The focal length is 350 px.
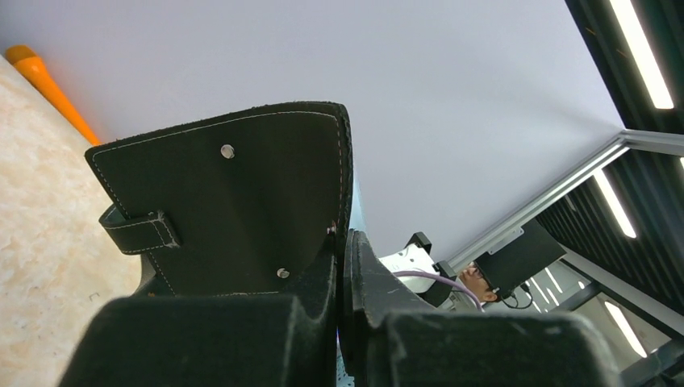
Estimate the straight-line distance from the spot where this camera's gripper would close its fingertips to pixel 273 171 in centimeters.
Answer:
4.5

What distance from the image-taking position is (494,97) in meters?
0.766

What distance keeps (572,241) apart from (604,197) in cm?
152.8

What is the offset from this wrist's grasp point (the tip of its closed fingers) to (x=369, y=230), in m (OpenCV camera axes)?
(0.050, 0.068, 0.680)

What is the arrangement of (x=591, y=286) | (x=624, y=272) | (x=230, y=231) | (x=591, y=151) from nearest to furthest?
(x=230, y=231), (x=591, y=151), (x=624, y=272), (x=591, y=286)

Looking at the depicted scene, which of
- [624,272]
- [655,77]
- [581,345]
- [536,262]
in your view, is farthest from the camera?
[624,272]

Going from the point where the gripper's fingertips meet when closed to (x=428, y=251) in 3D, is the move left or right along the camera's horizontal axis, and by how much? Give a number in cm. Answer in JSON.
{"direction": "right", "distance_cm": 13.1}

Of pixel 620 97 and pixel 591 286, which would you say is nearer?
pixel 620 97

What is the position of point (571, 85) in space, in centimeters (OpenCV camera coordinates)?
(50.4, -24.3, 77.7)

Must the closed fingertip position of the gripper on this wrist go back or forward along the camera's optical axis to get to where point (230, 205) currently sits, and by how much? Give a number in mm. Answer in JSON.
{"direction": "forward", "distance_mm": 22}

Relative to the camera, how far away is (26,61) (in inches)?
25.06

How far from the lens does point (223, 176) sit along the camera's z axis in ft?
0.538

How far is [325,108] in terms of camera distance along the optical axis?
13.8 centimetres

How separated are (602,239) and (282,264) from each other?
4765 millimetres

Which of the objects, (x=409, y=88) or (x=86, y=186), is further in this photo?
(x=409, y=88)

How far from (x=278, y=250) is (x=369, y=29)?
638mm

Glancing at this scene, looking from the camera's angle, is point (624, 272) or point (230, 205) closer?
point (230, 205)

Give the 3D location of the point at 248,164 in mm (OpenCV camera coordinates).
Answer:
(-45, -13, 159)

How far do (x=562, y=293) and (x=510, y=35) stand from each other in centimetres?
474.6

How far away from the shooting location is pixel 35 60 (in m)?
0.648

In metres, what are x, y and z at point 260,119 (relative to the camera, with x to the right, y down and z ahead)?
(-0.037, -0.031, 0.148)

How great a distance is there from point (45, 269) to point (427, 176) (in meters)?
0.689

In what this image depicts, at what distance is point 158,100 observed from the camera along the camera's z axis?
69.9 cm

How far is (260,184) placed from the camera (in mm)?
162

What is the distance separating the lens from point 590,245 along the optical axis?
4229 mm

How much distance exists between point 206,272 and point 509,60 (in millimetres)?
772

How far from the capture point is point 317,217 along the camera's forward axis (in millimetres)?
162
